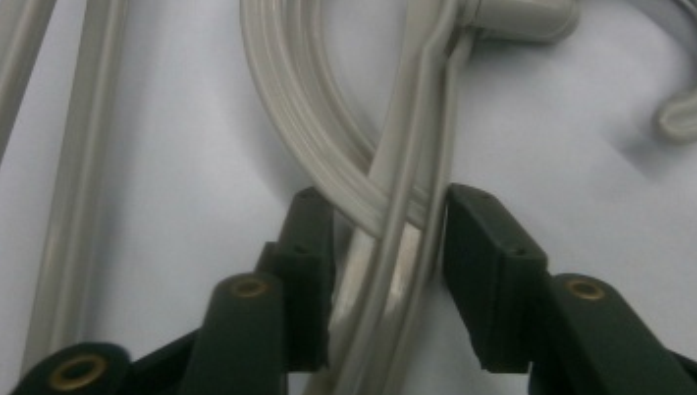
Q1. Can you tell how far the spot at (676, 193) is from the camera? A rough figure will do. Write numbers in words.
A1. One hundred fifteen millimetres

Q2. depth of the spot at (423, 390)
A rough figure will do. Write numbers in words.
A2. One hundred six millimetres

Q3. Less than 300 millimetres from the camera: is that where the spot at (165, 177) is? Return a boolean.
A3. True

